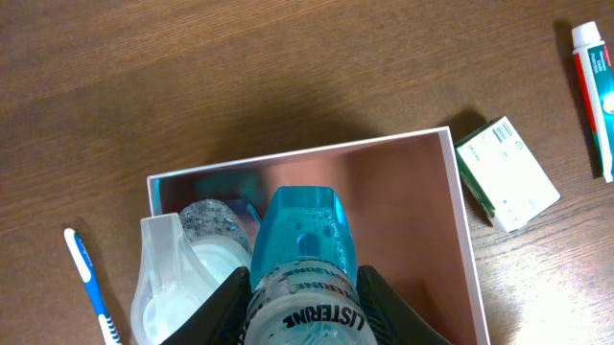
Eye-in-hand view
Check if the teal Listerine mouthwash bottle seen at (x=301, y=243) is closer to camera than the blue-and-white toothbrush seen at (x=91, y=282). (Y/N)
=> Y
